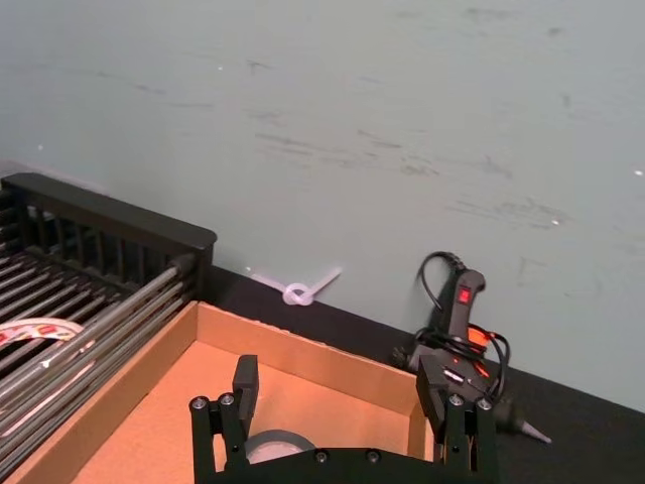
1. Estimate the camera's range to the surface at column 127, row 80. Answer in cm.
about 39.3 cm
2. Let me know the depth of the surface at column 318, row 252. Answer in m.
about 0.397 m
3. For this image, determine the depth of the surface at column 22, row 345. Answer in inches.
about 11.8 in
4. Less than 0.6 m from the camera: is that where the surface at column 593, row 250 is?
yep
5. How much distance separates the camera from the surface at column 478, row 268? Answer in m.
about 0.346 m
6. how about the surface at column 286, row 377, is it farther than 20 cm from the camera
yep
